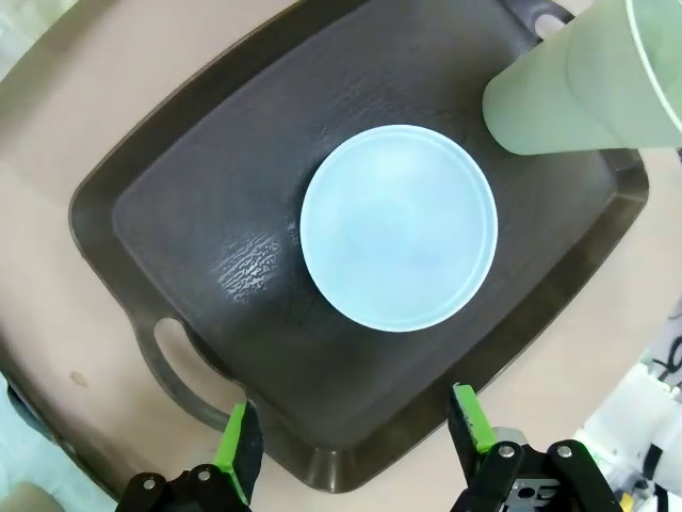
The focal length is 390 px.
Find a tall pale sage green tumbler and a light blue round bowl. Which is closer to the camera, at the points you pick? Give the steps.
Tall pale sage green tumbler: at (600, 85), depth ≈ 12.7 cm
Light blue round bowl: at (399, 216), depth ≈ 21.8 cm
Depths: 12.7 < 21.8
Answer: tall pale sage green tumbler
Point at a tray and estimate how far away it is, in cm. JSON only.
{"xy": [185, 216], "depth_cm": 23.5}
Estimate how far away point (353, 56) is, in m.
0.245
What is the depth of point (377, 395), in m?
0.275
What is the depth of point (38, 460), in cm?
21.1
